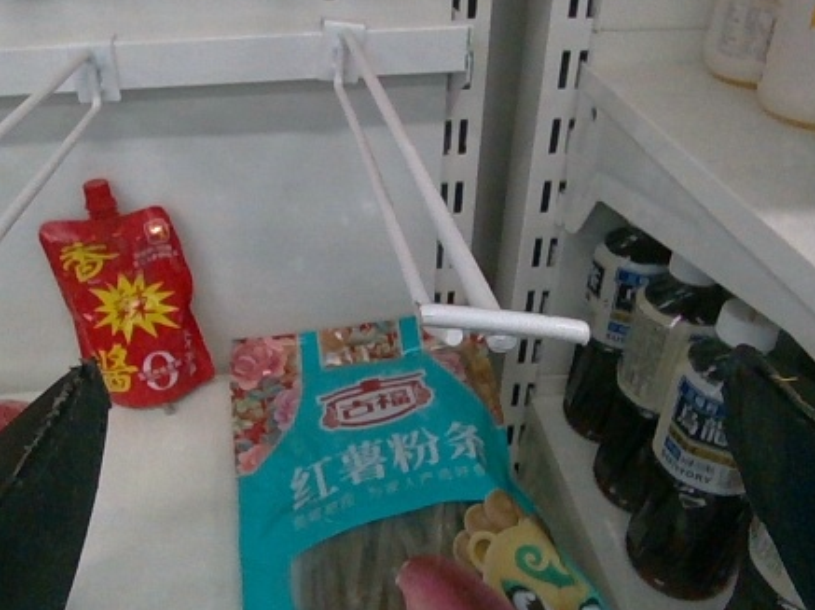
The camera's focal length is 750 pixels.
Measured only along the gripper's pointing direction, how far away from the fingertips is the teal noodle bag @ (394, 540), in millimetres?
191 mm along the approach axis.
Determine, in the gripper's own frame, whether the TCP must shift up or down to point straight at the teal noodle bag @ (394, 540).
The gripper should go down.
